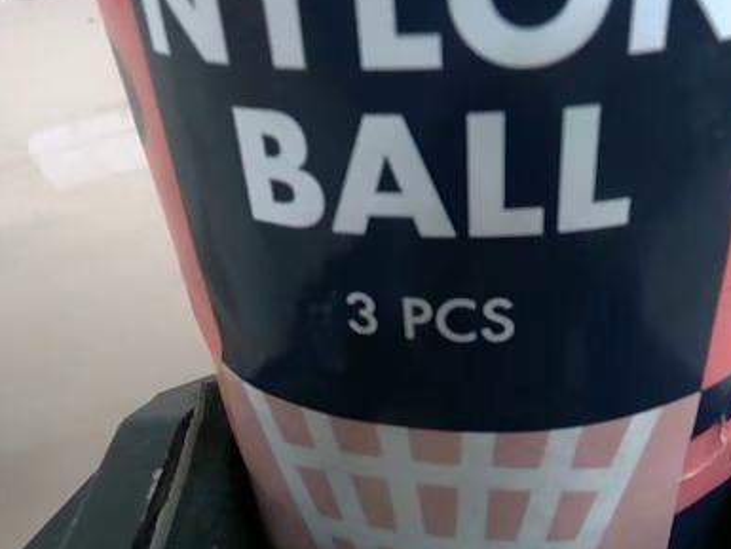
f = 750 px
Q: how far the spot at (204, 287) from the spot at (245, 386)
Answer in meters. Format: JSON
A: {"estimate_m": 0.01}
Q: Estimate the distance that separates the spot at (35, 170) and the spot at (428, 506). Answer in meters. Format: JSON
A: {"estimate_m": 0.22}
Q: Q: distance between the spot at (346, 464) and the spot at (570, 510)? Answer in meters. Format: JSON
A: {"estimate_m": 0.02}
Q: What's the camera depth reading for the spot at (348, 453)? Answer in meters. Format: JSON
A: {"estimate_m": 0.06}
